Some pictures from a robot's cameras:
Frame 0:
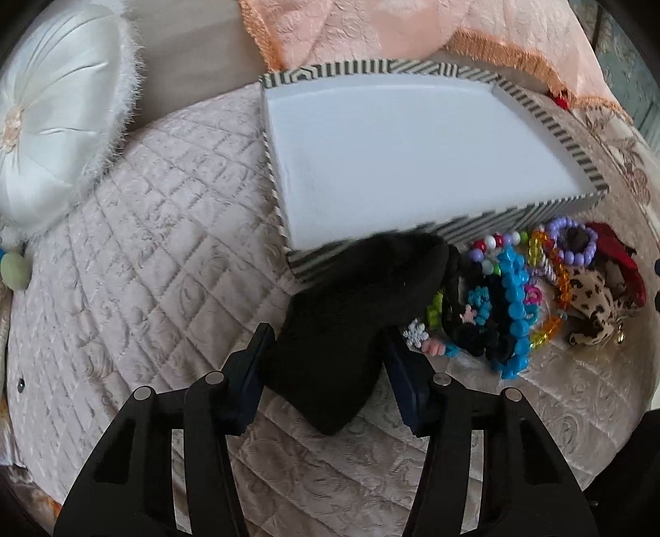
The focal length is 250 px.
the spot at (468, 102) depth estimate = 22.4 centimeters
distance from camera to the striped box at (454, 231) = 12.4 centimeters
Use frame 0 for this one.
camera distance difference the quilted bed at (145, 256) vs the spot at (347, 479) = 7.1 centimeters
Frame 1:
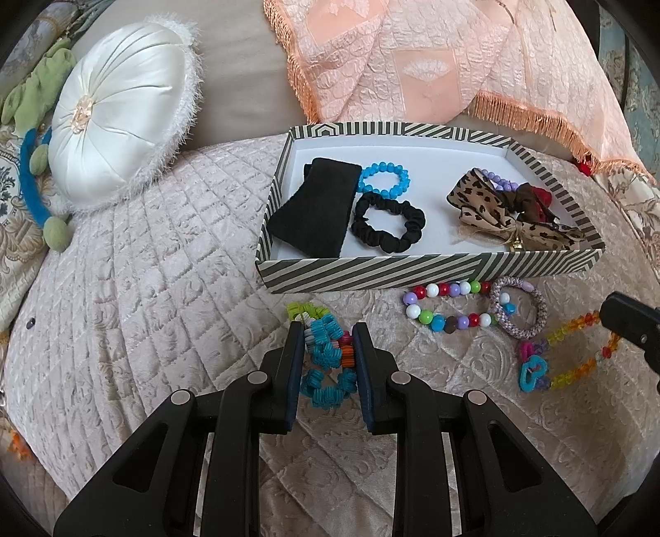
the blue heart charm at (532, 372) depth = 11.3 centimeters
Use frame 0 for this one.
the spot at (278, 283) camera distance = 14.5 centimeters
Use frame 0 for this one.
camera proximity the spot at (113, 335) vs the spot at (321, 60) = the spot at (113, 335)
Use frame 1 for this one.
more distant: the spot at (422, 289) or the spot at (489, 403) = the spot at (422, 289)
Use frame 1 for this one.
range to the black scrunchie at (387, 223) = 20.9 centimeters
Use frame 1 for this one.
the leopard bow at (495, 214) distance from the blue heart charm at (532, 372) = 13.2 centimeters
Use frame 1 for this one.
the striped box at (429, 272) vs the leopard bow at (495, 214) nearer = the striped box
